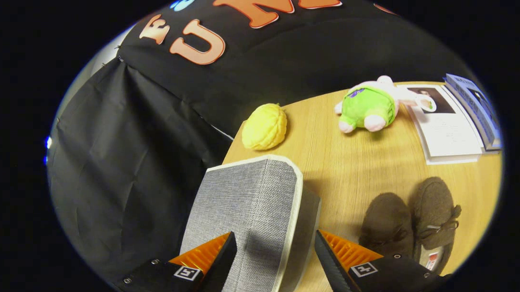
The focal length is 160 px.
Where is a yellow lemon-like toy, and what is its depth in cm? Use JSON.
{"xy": [265, 126], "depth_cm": 42.9}
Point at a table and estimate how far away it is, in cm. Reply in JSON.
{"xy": [347, 158], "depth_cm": 32.7}
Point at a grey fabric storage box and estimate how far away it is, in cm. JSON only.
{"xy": [246, 221], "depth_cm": 15.5}
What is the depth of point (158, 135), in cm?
68.3
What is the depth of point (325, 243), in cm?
11.6
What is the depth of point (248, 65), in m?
0.503
